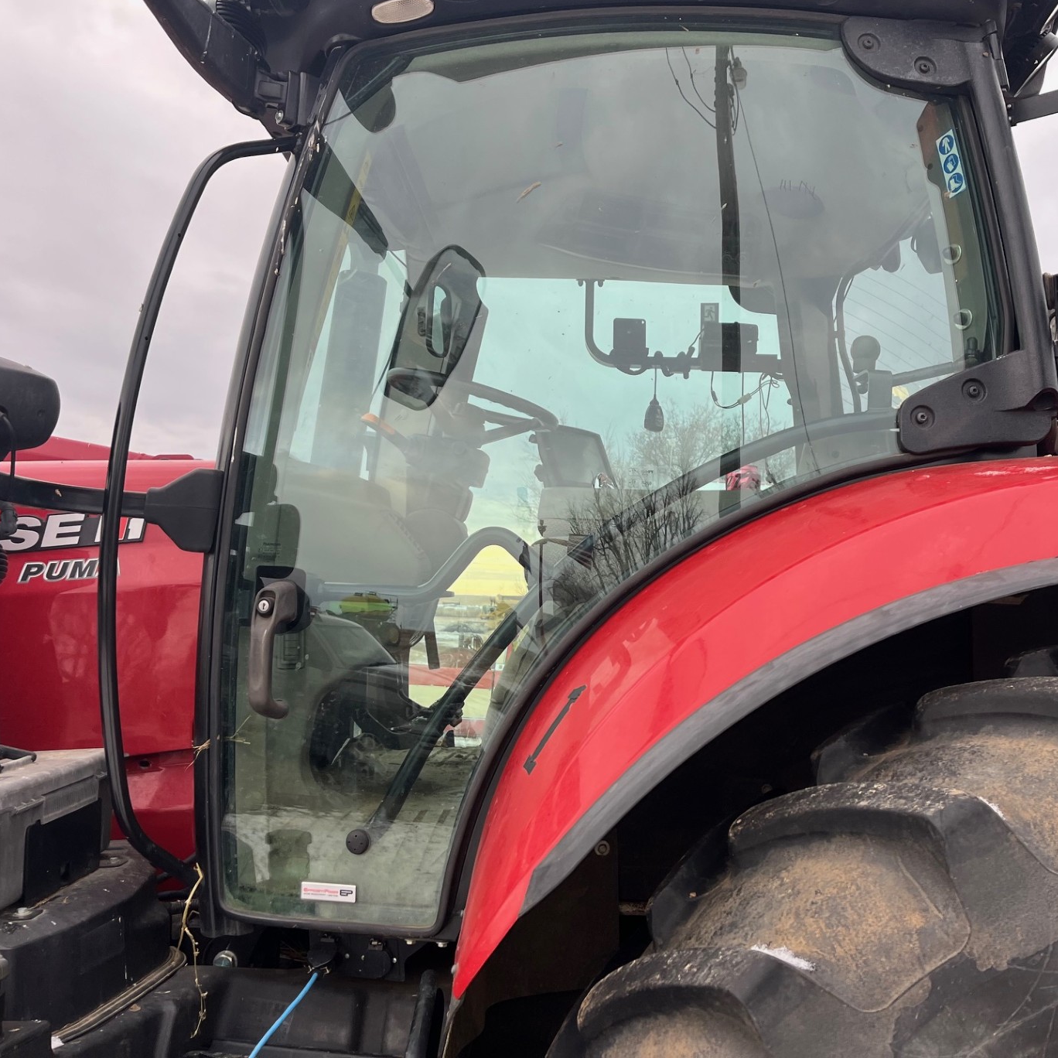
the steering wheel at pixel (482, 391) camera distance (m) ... 2.21
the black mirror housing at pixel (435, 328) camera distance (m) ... 2.28
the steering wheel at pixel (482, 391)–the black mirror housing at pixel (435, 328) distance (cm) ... 19
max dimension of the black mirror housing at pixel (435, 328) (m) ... 0.35
